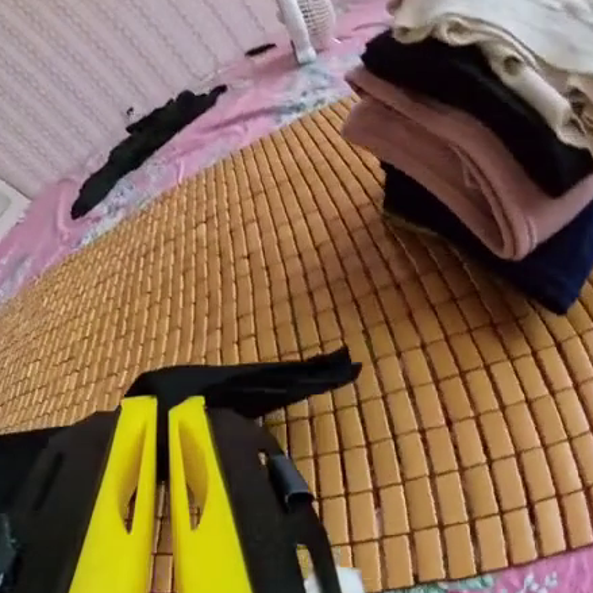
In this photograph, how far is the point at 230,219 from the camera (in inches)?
28.16

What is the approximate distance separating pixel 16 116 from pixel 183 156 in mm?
1323

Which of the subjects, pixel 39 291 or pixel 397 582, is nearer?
pixel 397 582

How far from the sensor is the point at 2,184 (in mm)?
1725

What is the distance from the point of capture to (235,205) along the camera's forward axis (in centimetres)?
74.2

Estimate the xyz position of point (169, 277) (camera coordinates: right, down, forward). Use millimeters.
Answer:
(-230, -40, 682)

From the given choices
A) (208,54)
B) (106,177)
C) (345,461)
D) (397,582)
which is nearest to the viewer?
(397,582)

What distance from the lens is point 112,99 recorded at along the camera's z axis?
5.572 feet

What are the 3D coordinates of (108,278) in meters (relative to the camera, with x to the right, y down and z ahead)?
(-0.414, -0.054, 0.792)

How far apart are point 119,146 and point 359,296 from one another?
1.245m

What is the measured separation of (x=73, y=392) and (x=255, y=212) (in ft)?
1.533

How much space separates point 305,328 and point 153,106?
178.9 centimetres

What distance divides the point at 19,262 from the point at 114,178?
539 millimetres

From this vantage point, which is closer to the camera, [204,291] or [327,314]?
[327,314]

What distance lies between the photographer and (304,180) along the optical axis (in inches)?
27.58

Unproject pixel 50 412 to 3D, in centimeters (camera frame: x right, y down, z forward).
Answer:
(-44.3, 20.1, 56.6)

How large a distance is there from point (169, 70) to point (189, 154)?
100.2 centimetres

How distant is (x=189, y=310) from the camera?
23.29 inches

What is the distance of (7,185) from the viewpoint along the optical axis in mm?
1761

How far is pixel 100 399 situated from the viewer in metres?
0.533

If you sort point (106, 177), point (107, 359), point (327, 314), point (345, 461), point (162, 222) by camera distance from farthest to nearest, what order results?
point (106, 177) → point (162, 222) → point (107, 359) → point (327, 314) → point (345, 461)

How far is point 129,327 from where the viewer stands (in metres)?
0.639
